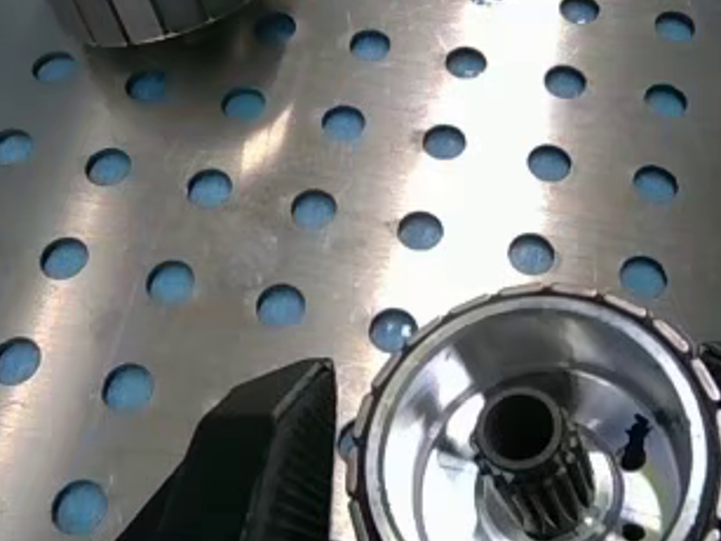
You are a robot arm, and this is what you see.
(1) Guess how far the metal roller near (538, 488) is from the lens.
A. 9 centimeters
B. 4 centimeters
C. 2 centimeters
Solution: A
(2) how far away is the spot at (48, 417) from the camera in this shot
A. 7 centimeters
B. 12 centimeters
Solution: B
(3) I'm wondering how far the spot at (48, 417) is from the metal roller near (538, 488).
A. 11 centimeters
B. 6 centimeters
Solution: B
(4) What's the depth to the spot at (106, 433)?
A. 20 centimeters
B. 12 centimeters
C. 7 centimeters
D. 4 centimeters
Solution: B
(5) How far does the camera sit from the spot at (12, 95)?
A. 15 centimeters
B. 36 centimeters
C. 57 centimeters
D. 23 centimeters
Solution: A
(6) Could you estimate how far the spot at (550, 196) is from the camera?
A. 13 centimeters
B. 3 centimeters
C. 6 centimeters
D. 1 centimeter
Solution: A
